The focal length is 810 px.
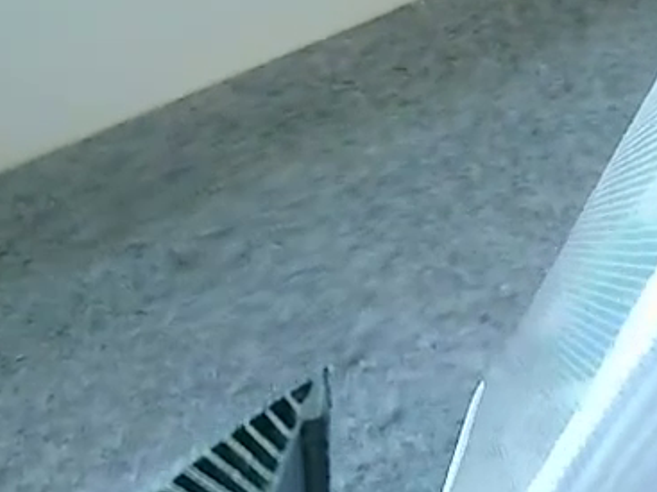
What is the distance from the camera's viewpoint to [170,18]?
0.441 m

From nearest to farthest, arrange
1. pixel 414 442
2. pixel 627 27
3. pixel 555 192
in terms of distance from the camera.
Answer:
pixel 414 442 < pixel 555 192 < pixel 627 27

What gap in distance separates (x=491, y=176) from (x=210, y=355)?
158 mm

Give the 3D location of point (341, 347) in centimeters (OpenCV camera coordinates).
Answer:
(0.5, 4.1, 32.5)

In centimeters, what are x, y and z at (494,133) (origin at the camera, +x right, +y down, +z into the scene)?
(8.4, -5.7, 40.7)

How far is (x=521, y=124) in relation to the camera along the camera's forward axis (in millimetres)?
409

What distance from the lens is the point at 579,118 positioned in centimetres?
40.5

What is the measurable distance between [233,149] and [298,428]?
1.067ft

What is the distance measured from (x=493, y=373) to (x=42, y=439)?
174 millimetres

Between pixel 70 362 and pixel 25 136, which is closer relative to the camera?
pixel 70 362

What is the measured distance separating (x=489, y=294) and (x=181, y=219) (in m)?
0.154

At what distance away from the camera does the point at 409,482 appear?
11.01 inches

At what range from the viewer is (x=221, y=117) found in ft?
1.474

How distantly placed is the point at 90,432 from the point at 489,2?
341 millimetres

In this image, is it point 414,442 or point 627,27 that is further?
point 627,27

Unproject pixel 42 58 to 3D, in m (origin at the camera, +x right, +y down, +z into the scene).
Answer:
(-0.146, -0.096, 0.421)

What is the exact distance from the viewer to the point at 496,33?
469mm

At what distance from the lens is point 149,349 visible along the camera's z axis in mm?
338

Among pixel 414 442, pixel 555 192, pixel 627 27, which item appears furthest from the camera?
pixel 627 27

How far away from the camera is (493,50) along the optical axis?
0.457 m

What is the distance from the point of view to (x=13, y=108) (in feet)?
1.405

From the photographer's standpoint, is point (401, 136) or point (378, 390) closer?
point (378, 390)

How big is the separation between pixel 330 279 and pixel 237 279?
0.042 metres
